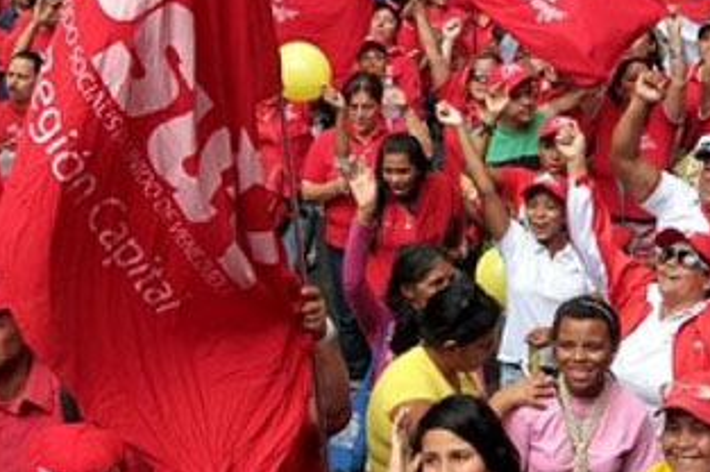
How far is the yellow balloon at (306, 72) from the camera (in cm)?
658.4
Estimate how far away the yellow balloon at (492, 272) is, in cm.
582.8
